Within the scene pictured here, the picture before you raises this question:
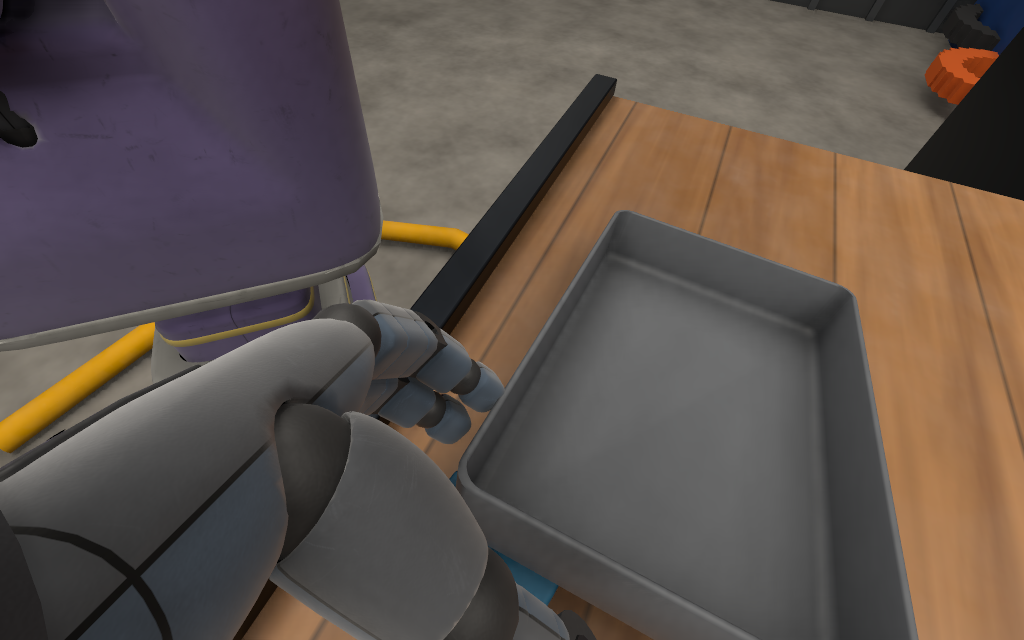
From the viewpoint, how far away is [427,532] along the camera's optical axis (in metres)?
0.070

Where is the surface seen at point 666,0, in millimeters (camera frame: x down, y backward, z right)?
(-2311, -3253, 1118)

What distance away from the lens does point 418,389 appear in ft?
0.527

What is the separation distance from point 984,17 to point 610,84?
3851 mm

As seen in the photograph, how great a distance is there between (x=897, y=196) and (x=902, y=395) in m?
0.227

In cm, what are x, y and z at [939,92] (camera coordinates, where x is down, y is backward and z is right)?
(-115.9, -229.2, 217.8)

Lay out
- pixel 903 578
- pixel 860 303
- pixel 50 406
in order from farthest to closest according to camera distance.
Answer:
pixel 50 406 → pixel 860 303 → pixel 903 578

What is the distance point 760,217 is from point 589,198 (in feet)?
0.463

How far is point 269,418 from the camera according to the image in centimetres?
6.4

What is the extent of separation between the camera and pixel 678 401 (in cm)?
23.6

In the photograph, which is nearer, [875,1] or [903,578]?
[903,578]

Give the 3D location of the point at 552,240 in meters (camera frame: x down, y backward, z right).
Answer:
(-0.060, -0.341, 0.031)

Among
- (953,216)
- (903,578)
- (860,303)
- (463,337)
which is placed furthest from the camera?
(953,216)

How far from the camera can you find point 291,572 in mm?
63

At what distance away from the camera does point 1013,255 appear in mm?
356

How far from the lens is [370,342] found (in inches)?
4.19

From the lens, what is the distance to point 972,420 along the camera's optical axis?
26.3 centimetres

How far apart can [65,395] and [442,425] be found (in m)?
1.429

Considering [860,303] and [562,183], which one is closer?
[860,303]

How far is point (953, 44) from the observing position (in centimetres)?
293.6

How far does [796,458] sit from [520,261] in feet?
0.664

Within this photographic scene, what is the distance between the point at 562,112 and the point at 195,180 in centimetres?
212.2

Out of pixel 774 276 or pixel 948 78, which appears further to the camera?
pixel 948 78
